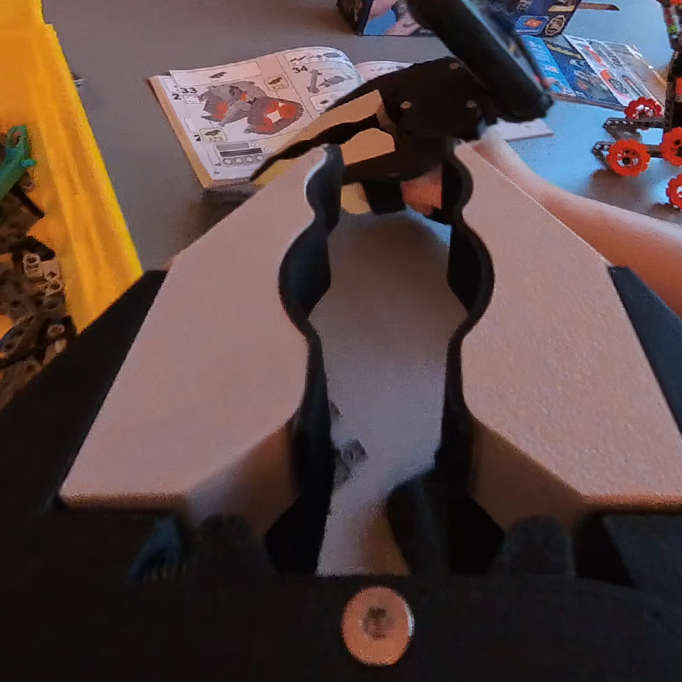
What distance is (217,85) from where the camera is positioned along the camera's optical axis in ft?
1.535

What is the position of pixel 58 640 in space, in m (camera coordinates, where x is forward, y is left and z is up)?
(0.059, 0.022, -0.023)

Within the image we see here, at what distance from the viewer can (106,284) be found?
0.266 m

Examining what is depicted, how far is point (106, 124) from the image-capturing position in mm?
418

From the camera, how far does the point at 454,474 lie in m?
0.323

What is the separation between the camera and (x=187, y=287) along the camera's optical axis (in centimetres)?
9.4

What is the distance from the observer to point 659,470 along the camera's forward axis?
0.068 metres

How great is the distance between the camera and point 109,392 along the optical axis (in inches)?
3.21

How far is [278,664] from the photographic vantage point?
56 mm

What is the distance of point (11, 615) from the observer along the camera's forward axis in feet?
0.212
